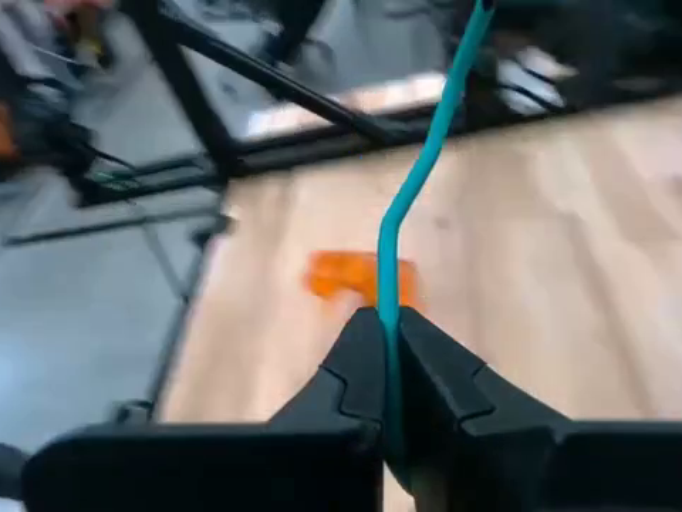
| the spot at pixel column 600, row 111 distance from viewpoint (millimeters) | 566 |
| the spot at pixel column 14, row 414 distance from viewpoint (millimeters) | 1493 |
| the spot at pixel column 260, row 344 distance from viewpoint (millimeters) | 460 |
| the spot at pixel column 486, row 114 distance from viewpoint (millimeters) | 580 |
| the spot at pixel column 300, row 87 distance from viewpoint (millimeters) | 576 |
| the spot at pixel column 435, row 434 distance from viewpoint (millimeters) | 69 |
